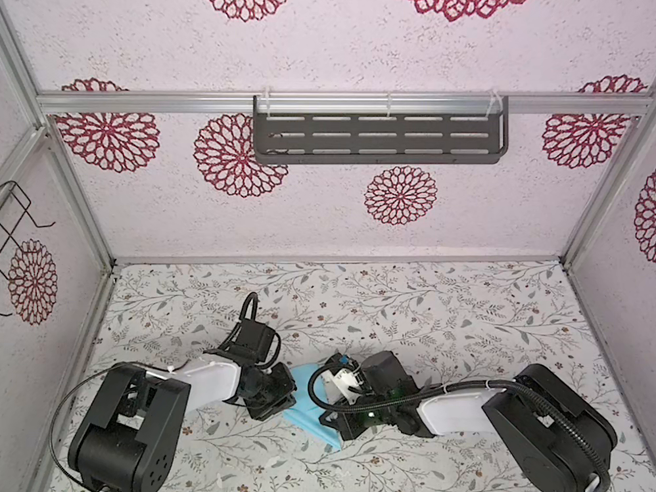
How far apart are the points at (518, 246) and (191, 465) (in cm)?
95.6
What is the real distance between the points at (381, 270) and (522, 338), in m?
0.364
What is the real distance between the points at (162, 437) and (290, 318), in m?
0.635
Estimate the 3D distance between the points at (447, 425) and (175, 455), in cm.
37.2
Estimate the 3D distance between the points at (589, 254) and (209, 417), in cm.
99.5
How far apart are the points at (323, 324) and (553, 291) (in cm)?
56.4
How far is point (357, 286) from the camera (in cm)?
119.2
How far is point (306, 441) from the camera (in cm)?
93.5
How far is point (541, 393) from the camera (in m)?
0.591
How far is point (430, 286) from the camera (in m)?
1.190
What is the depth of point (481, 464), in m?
0.907
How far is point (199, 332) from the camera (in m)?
1.103
